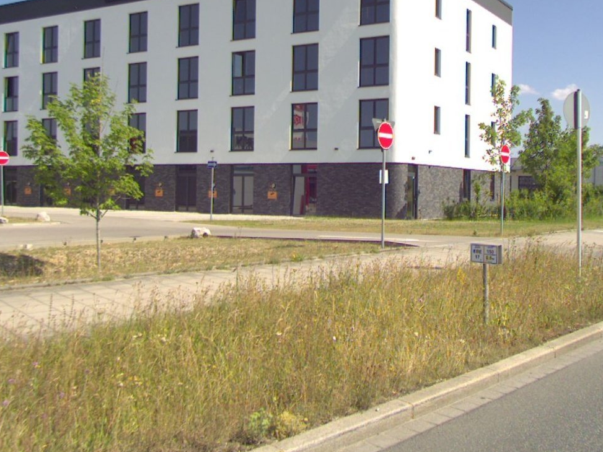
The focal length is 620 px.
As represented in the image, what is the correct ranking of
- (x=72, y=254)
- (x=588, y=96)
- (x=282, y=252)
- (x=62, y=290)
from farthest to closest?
(x=72, y=254)
(x=282, y=252)
(x=588, y=96)
(x=62, y=290)

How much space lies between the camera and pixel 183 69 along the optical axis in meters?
38.0

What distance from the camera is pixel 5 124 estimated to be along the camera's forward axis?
4577 centimetres

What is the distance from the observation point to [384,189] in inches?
1251

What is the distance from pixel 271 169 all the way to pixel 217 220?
657cm

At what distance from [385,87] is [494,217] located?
27.7 feet

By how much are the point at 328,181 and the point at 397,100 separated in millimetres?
5560

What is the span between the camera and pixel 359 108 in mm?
32323

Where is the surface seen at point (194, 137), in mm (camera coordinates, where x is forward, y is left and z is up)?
(37960, 6632, 5327)

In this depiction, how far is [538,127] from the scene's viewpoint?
3507 centimetres

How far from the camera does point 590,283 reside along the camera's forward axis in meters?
8.25

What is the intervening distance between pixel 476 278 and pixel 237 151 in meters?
28.0

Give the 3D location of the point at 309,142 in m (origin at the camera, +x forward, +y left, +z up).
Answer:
(34.13, -0.44, 4.48)

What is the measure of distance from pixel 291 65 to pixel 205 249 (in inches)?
784

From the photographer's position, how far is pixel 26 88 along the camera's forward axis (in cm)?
4407

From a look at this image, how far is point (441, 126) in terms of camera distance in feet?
114

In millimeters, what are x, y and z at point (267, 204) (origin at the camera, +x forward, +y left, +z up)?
(35096, 1952, 1232)

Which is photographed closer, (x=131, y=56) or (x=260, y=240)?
(x=260, y=240)

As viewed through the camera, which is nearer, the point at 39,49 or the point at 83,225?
the point at 83,225

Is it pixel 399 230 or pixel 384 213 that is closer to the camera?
pixel 399 230

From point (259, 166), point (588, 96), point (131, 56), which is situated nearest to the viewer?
point (588, 96)

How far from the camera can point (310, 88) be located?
1320 inches

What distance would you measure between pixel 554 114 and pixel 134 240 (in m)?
26.2
